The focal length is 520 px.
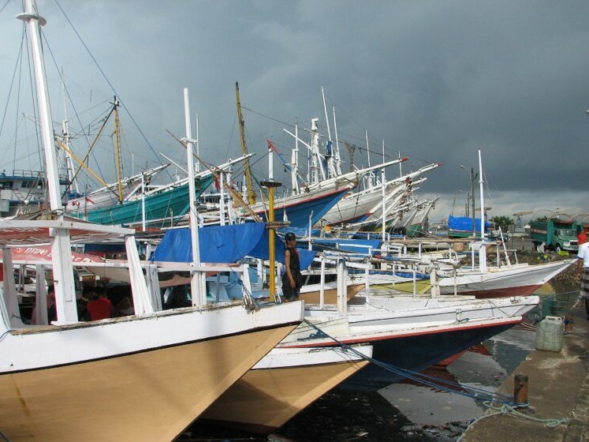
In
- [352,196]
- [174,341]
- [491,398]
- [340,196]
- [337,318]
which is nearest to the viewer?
[174,341]

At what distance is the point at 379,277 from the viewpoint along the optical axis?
18.2m

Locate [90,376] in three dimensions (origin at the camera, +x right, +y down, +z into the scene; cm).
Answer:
(-260, 199, 664)

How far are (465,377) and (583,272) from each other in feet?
13.1

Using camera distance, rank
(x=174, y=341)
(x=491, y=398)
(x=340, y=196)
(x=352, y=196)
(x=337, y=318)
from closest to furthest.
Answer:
1. (x=174, y=341)
2. (x=491, y=398)
3. (x=337, y=318)
4. (x=340, y=196)
5. (x=352, y=196)

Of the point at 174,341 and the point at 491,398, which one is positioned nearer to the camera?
the point at 174,341

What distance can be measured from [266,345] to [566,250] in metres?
42.4

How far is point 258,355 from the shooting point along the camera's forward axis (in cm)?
729

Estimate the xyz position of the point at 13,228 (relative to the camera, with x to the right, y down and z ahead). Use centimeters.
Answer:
(-369, 10, 685)

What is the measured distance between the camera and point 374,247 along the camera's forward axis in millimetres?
16889

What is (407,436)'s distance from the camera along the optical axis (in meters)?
9.50

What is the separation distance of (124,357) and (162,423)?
126 centimetres

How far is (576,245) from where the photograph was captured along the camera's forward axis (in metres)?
42.8

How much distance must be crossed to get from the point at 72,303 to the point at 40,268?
7.89 ft

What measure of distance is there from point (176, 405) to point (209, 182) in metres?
22.8

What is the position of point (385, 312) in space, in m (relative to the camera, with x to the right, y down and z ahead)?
(1.92, 1.95, 11.00)

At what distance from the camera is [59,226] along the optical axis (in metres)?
6.64

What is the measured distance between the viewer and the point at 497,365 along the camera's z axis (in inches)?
590

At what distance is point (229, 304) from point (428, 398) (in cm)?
654

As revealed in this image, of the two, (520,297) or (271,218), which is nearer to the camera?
(271,218)

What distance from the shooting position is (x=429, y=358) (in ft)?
36.2

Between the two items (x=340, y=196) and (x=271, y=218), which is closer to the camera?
(x=271, y=218)

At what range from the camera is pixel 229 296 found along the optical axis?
584 inches
